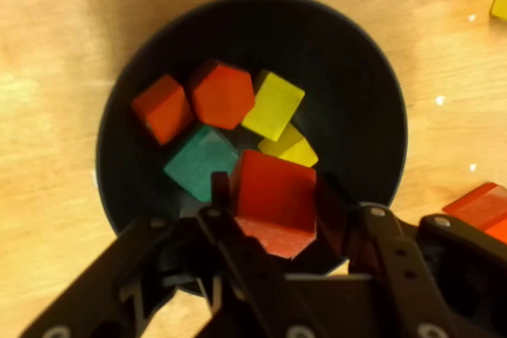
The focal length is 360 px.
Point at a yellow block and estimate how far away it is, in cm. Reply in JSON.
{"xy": [280, 95], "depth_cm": 22.5}
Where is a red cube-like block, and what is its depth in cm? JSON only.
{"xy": [221, 85], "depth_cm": 20.8}
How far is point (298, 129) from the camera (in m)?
0.254
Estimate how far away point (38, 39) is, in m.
0.218
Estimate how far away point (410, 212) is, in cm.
30.2
